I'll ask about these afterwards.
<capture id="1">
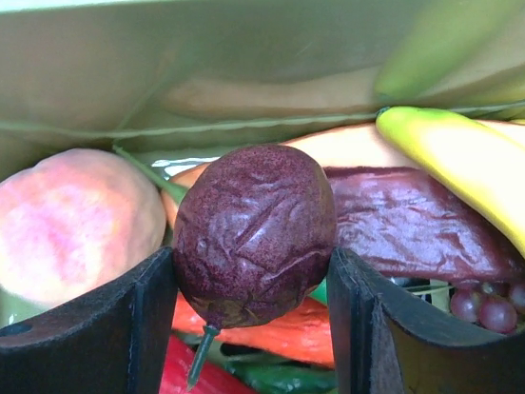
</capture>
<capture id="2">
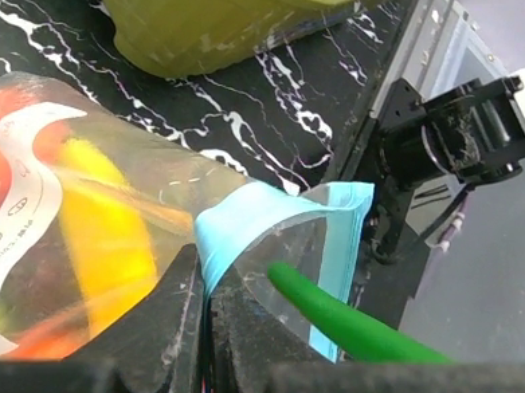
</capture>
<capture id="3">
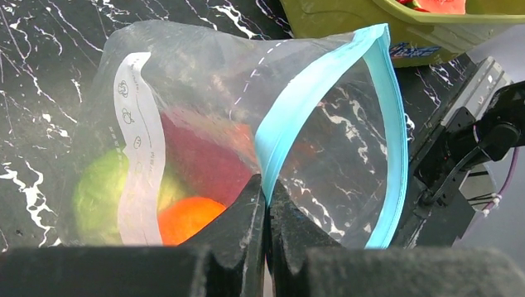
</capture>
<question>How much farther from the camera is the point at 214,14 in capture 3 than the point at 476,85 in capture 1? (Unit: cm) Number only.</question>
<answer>30</answer>
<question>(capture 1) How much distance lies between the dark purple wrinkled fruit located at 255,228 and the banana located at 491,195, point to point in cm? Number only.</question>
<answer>10</answer>
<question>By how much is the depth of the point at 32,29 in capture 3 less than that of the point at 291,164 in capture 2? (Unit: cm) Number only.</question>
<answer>15</answer>
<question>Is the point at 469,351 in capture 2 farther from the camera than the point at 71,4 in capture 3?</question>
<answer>Yes</answer>
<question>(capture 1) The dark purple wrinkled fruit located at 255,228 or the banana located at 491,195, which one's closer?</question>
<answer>dark purple wrinkled fruit</answer>
